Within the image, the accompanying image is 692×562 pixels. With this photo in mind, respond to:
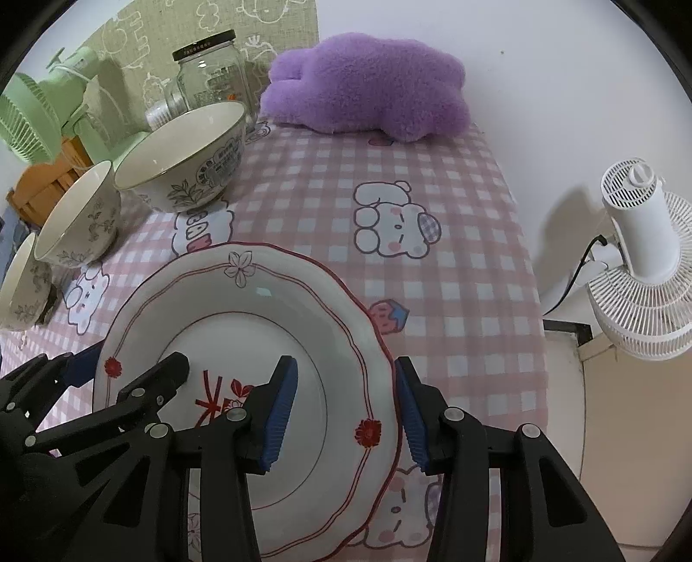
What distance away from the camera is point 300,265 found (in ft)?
0.426

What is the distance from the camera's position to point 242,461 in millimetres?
61

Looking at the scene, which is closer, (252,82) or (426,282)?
(426,282)

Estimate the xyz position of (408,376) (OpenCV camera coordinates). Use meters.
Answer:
(0.025, 0.032, 0.100)

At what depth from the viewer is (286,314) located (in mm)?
134

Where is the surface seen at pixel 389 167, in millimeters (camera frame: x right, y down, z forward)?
(41, -116, 215)

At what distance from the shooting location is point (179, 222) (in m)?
0.203

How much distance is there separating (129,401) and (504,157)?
19.34 inches

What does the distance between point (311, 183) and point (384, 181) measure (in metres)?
0.061

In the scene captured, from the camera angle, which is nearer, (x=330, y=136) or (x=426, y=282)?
(x=426, y=282)

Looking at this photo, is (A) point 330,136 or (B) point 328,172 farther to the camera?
(A) point 330,136

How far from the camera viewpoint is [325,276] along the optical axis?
12.6 cm

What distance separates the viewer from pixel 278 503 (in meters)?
0.096

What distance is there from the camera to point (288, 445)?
11.2cm

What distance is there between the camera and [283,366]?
0.353 feet

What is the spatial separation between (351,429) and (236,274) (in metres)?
0.100

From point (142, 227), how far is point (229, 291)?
6.63 inches

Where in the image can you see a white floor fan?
(639, 259)
